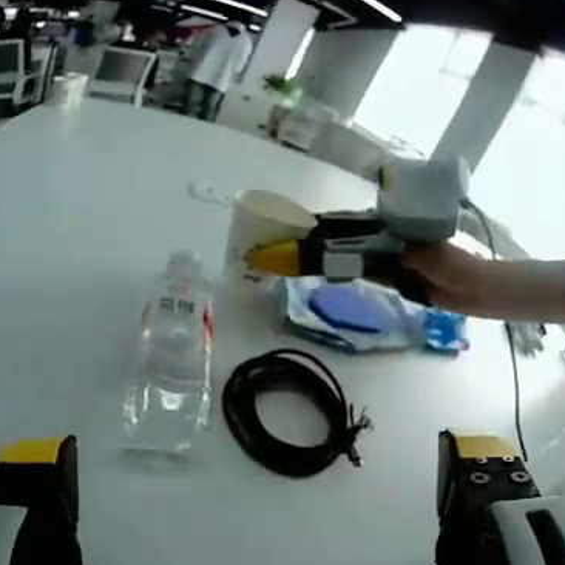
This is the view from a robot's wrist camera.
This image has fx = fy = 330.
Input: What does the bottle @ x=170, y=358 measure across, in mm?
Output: Something like 45 mm.
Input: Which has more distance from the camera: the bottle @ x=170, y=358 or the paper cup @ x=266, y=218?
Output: Looks like the paper cup.
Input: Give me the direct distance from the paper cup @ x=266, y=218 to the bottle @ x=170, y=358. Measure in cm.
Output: It comes to 13.9 cm.
